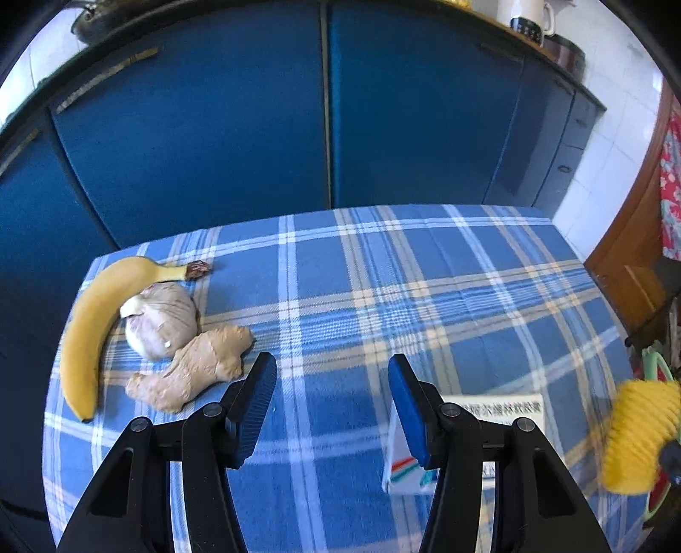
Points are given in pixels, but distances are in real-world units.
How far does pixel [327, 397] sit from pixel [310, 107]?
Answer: 35.4 cm
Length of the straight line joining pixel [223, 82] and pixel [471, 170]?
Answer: 54.5 cm
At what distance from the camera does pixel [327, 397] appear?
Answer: 13.4 cm
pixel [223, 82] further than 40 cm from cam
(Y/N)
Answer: N
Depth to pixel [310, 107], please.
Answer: 29.9 cm
